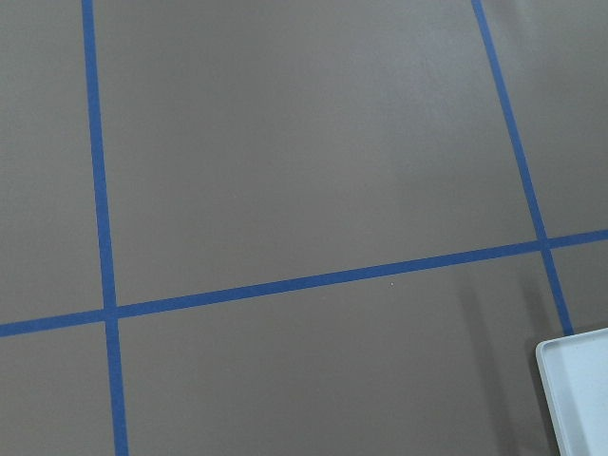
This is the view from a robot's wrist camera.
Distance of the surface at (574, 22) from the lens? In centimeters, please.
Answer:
About 48.5 centimeters.
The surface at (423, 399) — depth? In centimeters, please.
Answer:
38.0 centimeters, roughly.
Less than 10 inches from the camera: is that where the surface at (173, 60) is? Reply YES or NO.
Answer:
NO
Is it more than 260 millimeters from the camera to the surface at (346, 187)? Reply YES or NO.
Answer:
YES
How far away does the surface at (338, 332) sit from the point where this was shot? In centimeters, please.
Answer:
Roughly 38.4 centimeters from the viewpoint.
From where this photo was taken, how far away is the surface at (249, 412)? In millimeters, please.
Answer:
362 millimeters from the camera.
